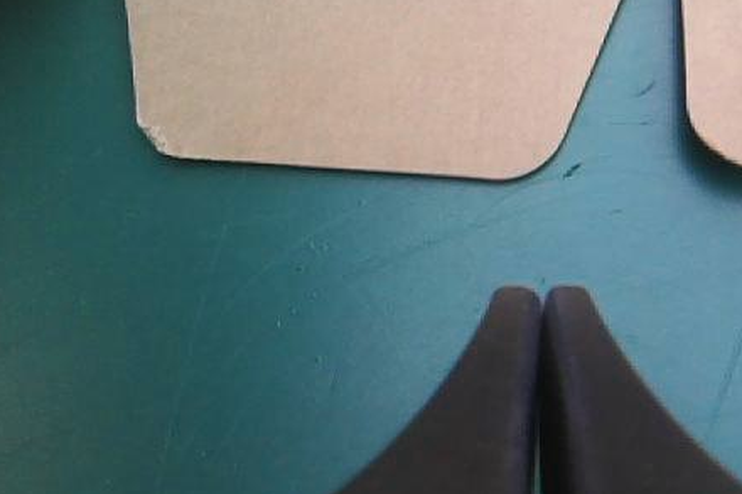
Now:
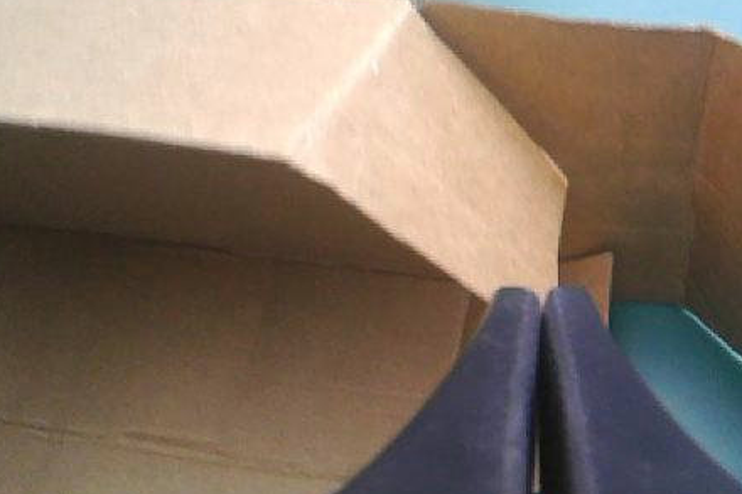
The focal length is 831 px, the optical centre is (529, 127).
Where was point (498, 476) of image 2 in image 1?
on the gripper
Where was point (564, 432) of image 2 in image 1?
on the gripper
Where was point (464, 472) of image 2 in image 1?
on the gripper
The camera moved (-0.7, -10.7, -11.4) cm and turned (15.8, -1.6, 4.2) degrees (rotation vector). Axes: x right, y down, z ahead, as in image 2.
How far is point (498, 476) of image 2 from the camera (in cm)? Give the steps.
In image 1: it moves with the camera, so can't triangulate
Depth ≈ 7.3 cm
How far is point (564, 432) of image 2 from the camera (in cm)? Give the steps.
In image 1: it moves with the camera, so can't triangulate
Depth ≈ 8.5 cm
